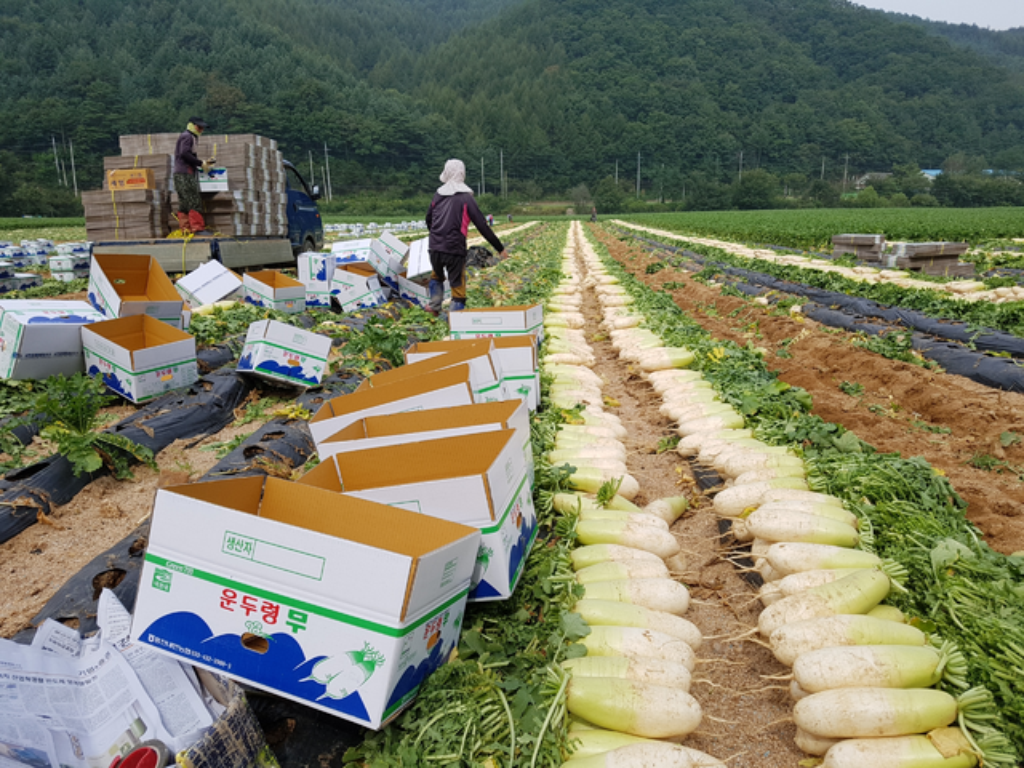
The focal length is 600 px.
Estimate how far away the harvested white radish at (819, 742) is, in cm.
214.5
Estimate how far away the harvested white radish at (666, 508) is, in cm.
372.9
